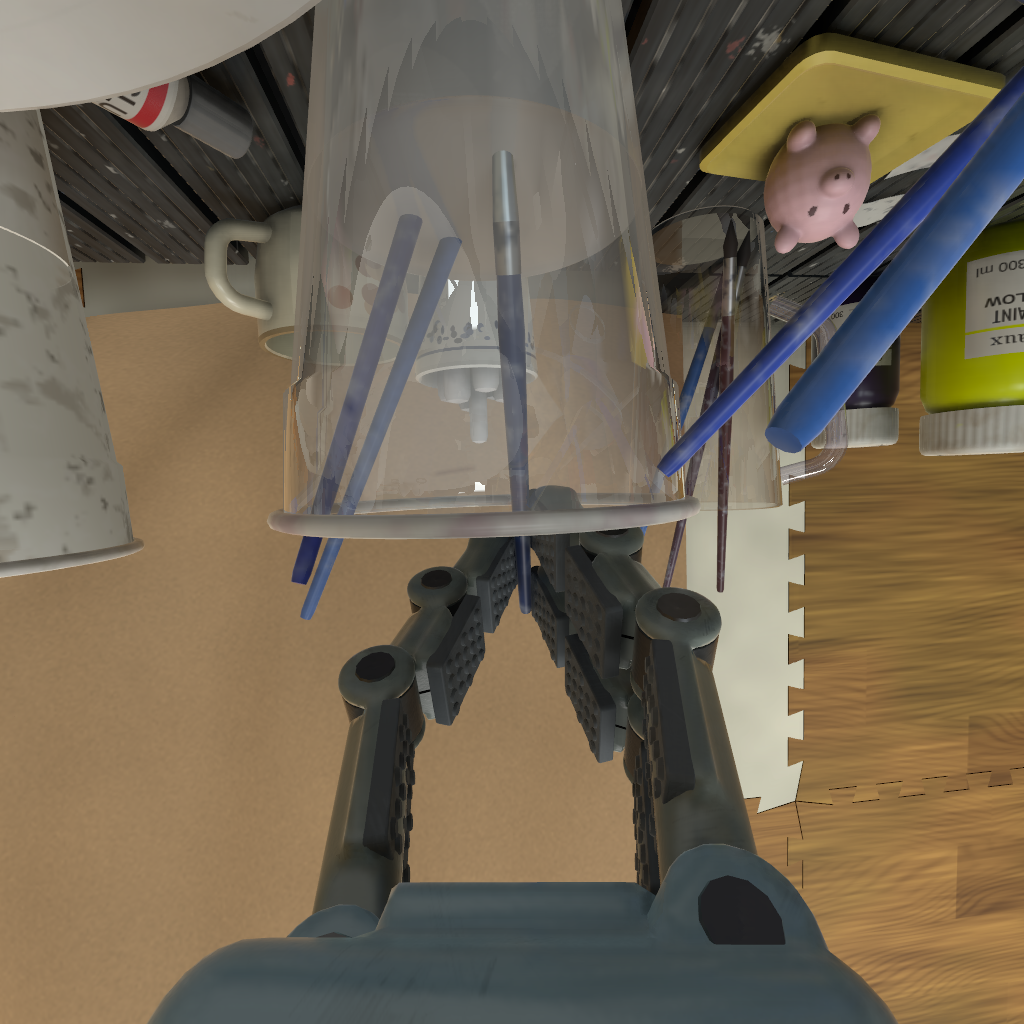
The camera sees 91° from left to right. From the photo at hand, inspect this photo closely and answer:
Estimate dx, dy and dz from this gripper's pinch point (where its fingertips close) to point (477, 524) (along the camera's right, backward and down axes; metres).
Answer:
(-0.009, 0.070, -0.014)

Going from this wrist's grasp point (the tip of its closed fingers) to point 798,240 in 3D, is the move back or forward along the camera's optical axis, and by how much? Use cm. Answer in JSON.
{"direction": "forward", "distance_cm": 5.5}

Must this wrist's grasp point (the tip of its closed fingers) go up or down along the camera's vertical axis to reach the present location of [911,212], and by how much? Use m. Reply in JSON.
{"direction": "up", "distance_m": 0.059}

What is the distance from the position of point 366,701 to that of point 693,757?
5.8 centimetres

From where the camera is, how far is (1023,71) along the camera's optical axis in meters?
0.067

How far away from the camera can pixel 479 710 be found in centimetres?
40.4

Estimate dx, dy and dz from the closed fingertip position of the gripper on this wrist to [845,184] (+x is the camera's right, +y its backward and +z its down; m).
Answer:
(0.115, -0.033, -0.133)

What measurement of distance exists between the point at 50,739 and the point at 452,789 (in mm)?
297

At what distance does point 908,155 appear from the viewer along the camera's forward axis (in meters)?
0.198

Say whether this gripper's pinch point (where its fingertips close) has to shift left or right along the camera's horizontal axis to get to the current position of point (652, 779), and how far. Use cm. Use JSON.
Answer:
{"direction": "right", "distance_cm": 1.7}

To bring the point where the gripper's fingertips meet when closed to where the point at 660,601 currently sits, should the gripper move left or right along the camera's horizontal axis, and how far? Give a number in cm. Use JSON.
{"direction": "right", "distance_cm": 2.4}

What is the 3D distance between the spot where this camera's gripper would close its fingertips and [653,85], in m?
0.169

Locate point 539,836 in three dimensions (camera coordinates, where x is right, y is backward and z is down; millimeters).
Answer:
(23, -418, 272)

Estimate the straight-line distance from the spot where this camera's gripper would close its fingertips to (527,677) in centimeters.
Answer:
29.4

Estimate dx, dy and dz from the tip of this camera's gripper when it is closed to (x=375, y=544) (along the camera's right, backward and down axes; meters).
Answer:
(-0.109, -0.240, 0.009)

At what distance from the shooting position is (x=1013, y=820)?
1.678 ft

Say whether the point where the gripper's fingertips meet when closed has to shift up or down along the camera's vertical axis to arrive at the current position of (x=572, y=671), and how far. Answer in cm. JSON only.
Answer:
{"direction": "down", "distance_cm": 2.2}

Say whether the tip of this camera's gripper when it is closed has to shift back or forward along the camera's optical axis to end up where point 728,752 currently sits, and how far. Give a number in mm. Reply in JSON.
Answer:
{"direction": "back", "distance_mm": 74}

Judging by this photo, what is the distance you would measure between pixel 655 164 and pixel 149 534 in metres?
0.396

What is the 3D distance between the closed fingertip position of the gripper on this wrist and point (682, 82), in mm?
172
